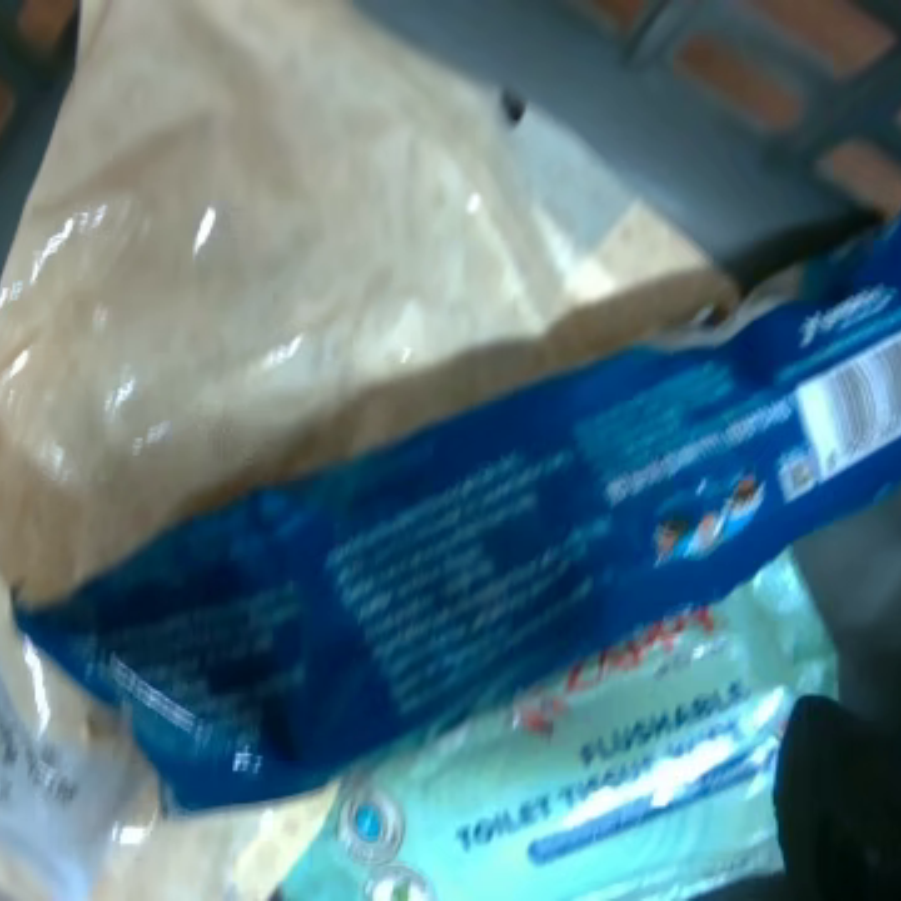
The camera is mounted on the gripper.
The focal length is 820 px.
[request] To get farther from the barcode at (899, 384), which way should the gripper slide sideways in the camera's view, left or right?
[reply] left
[request] Sorting the blue pack and the pale blue packet at (589, 797) by pixel x in descending order, which comes first, the blue pack or the pale blue packet at (589, 797)?
[reply] the pale blue packet
[request] Reading the scene left to right like a line of text, which comes first, the blue pack or the pale blue packet at (589, 797)?
[reply] the blue pack
[request] If this photo were rotated 90 degrees counterclockwise, would the barcode end up nearer the bottom or top?
[reply] top
